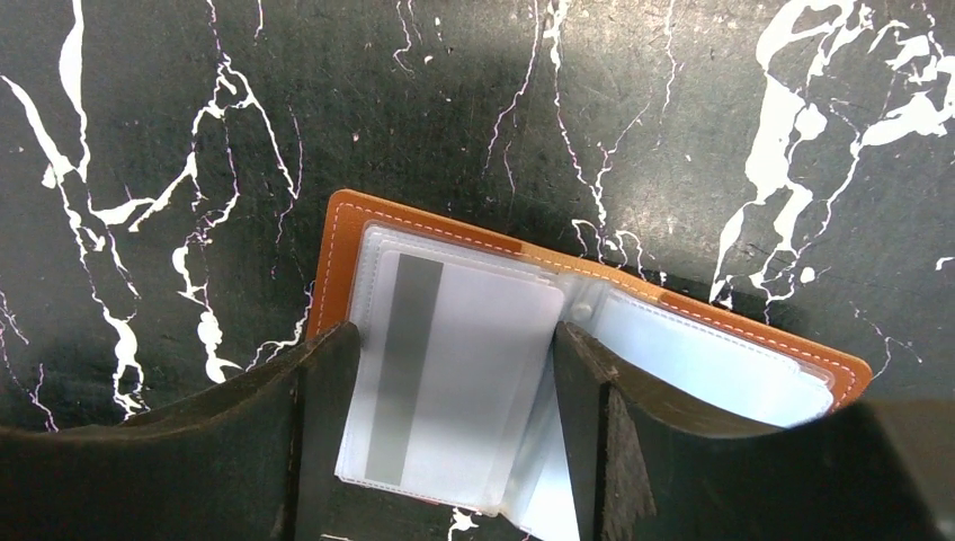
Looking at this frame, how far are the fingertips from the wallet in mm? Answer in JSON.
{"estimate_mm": 13}
